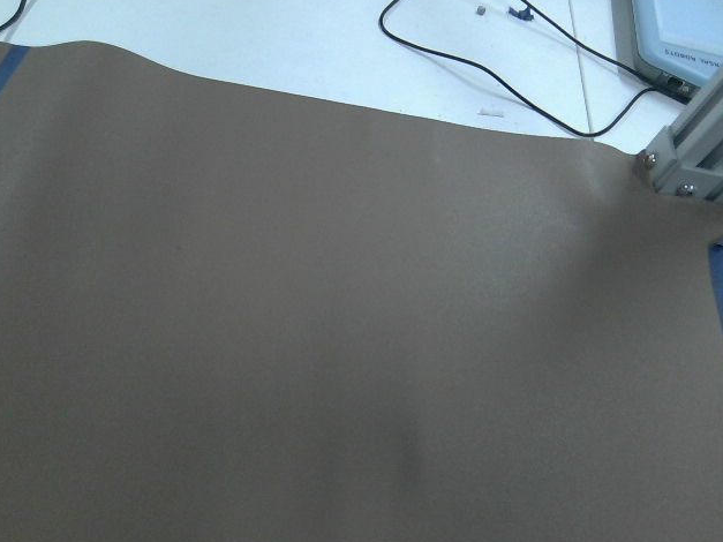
Q: Give the depth of the surface at [422, 188] relative to the camera.
A: The depth is 291 millimeters.
Q: How much distance separates the camera from the surface at [371, 466]?
A: Depth: 216 millimeters.
Q: Identify the one closer to the camera: the surface at [102, 185] or the surface at [381, 93].
A: Pretty sure it's the surface at [102, 185].
Q: Does the camera see the surface at [534, 217] from a shorter distance than the surface at [465, 448]? (Y/N)
A: N
Q: What is the distance between the camera and the surface at [459, 341]?
A: It's about 248 millimeters away.
